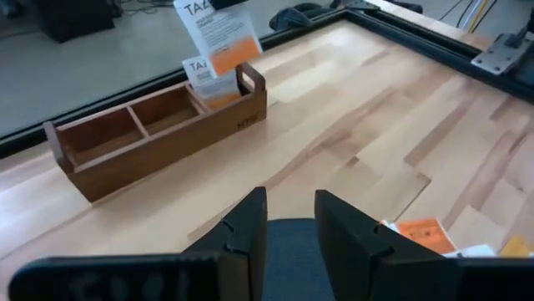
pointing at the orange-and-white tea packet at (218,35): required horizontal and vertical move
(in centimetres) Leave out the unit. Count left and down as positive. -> [6.5, -7.5]
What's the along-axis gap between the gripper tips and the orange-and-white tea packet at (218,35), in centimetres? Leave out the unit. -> 21.4
